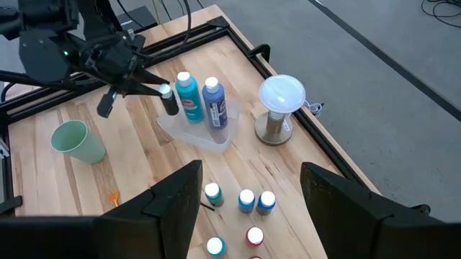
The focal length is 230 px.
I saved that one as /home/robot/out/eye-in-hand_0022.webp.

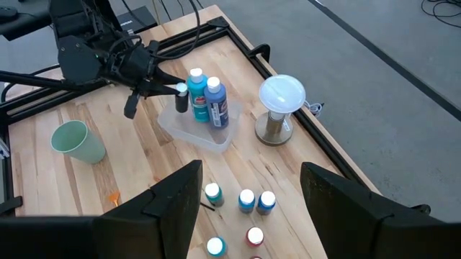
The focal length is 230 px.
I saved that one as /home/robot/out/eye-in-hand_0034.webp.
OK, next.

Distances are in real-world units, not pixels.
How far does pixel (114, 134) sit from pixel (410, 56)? 7.4 feet.
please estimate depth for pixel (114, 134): 2.1 feet.
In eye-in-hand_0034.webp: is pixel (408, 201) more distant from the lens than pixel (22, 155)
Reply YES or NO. YES.
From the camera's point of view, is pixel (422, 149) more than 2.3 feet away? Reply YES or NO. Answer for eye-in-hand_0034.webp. YES.
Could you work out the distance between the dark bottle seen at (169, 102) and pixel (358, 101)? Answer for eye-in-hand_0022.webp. 5.2 feet.
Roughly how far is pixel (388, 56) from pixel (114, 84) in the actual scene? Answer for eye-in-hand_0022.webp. 7.2 feet.
